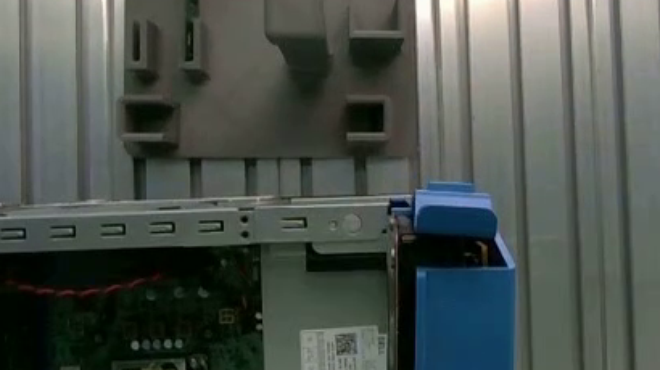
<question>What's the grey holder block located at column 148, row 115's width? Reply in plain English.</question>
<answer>Side to side, the width of the grey holder block located at column 148, row 115 is about 0.038 meters.</answer>
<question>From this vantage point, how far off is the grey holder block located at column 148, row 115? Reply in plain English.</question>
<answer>The depth of the grey holder block located at column 148, row 115 is 0.428 meters.</answer>
